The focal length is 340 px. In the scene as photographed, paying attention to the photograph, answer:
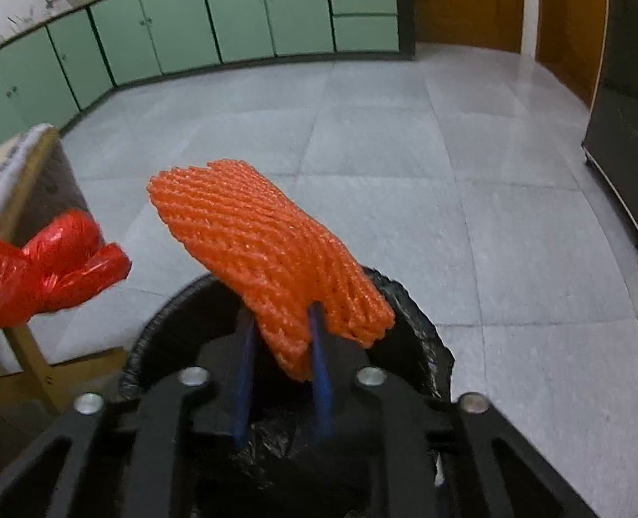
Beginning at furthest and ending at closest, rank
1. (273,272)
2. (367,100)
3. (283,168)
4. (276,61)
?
(276,61) > (367,100) > (283,168) > (273,272)

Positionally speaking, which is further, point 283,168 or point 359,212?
point 283,168

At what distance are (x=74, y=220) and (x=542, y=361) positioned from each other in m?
0.754

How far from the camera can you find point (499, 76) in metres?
1.487

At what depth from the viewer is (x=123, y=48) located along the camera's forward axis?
67.84 inches

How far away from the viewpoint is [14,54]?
3.392ft

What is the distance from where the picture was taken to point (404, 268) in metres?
0.755

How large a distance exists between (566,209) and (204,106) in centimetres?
159.2

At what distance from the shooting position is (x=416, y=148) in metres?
1.064

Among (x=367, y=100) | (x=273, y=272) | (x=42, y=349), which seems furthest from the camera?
(x=367, y=100)

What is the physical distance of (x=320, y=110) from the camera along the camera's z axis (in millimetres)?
1308

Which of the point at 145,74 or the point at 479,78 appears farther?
the point at 145,74

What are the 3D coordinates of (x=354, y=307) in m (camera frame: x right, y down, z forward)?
(0.012, 0.016, 0.114)

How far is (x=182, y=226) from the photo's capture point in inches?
5.33

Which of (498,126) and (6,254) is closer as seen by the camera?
(6,254)

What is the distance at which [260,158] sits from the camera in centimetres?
110.5

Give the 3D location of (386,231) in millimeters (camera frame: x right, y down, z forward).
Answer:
(169, -66, 834)

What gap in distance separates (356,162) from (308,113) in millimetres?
416

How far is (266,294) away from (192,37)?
7.282ft

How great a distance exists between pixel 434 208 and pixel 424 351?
637 mm

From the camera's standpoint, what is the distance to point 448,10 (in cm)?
174.7

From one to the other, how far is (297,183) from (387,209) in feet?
0.939

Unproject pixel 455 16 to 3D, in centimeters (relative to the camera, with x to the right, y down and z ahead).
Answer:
(100.5, -162.0, 177.1)
